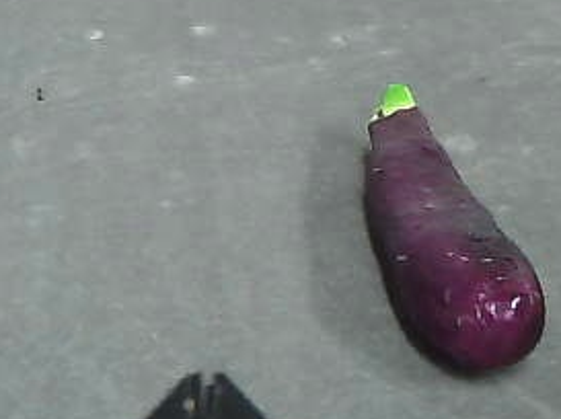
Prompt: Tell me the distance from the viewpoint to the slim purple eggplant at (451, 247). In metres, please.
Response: 0.310

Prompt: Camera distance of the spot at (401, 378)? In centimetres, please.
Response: 30.8

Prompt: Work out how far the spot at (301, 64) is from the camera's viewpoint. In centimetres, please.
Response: 52.1

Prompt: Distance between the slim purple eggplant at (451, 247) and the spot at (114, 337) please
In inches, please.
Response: 4.6

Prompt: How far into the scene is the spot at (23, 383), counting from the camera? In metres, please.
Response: 0.295

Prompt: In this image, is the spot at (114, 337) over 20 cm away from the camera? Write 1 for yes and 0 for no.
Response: 1

